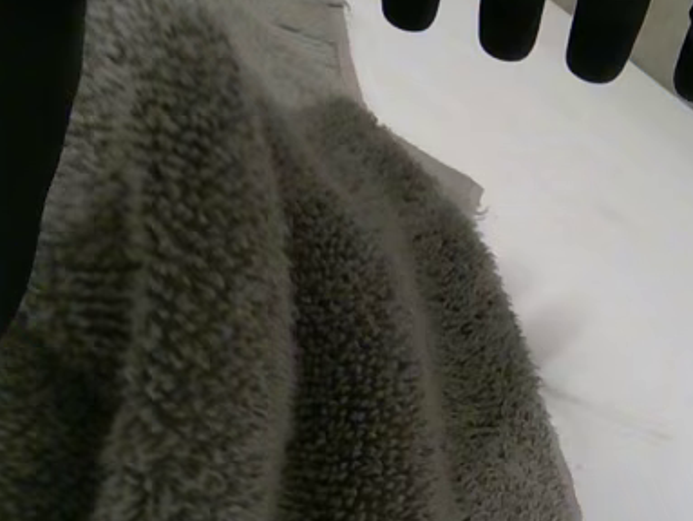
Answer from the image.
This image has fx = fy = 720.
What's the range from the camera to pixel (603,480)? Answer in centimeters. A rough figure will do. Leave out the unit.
20
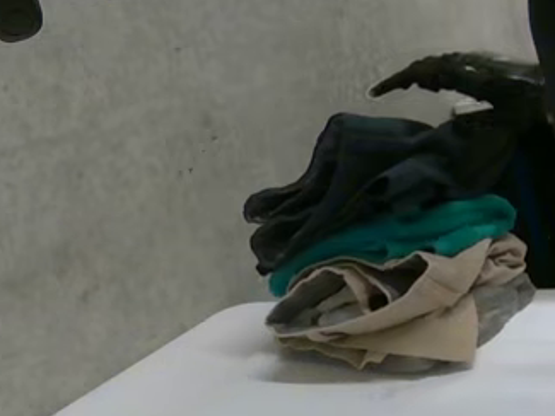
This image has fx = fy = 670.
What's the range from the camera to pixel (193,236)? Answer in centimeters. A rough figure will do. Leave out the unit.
97
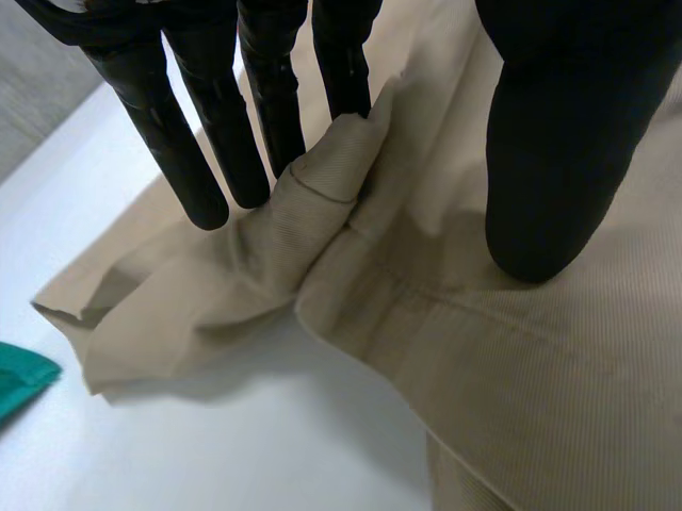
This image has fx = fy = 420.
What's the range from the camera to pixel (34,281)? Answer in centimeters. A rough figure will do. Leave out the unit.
33
